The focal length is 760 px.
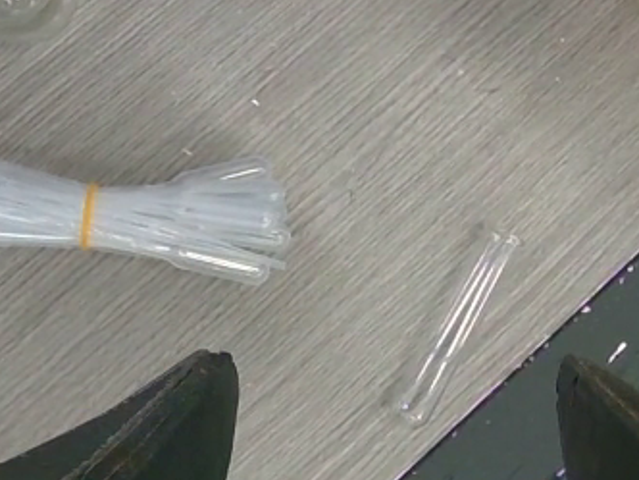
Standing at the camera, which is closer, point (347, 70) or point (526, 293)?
point (347, 70)

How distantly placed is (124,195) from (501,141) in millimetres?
166

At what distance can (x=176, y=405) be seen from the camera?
11.5 centimetres

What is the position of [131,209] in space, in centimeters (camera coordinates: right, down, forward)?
(-6.9, -1.1, 29.3)

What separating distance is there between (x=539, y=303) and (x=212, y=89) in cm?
17.8

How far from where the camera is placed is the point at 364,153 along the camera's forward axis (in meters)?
0.333

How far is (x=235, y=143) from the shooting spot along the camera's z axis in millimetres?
323

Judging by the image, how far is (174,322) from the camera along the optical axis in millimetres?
325

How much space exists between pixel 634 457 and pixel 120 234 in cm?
23.0

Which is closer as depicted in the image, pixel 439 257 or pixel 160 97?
pixel 160 97

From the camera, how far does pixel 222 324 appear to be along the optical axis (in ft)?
1.079

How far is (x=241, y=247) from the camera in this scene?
0.987ft

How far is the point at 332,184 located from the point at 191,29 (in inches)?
3.31

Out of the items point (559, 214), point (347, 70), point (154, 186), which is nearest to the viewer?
point (154, 186)

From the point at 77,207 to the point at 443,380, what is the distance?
0.576 feet

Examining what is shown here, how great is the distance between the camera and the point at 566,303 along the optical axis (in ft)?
1.171

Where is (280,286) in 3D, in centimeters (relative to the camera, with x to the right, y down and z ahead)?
(-1.6, 2.0, 33.2)

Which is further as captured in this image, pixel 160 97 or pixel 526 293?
pixel 526 293

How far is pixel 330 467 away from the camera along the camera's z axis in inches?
13.52

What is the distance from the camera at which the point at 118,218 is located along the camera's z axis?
0.291 m

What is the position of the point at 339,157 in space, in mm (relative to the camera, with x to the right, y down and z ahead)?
(9, -36, 331)

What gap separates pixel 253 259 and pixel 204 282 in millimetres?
35

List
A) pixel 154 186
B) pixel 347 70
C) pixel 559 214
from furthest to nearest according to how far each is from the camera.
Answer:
pixel 559 214 → pixel 347 70 → pixel 154 186
